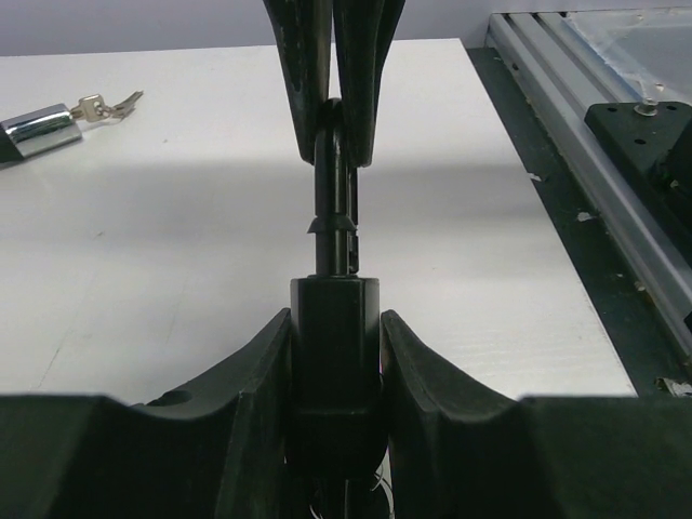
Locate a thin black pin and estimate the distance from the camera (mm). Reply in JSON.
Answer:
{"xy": [336, 207], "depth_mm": 113}

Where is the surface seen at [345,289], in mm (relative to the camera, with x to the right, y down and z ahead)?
(-1, 6, 105)

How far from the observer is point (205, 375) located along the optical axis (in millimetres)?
89

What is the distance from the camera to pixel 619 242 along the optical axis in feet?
0.769

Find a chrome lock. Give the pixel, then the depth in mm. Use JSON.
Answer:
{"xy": [38, 123], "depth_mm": 278}

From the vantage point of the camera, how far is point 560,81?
0.336 m

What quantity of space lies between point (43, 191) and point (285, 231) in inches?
6.40

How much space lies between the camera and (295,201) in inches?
9.61

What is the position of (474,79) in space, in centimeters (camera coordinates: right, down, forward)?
(10.3, -15.3, 34.4)

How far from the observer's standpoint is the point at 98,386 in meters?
0.169

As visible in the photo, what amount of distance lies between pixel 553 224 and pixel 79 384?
23.8 centimetres

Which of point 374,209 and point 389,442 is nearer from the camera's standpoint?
point 389,442

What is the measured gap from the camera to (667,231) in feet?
0.700

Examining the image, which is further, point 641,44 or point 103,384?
point 641,44

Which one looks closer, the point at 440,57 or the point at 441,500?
the point at 441,500

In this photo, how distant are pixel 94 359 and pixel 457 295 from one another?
162mm

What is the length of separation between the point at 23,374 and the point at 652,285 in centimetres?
29.4

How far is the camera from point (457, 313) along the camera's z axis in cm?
18.9

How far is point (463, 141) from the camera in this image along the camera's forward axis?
0.282m
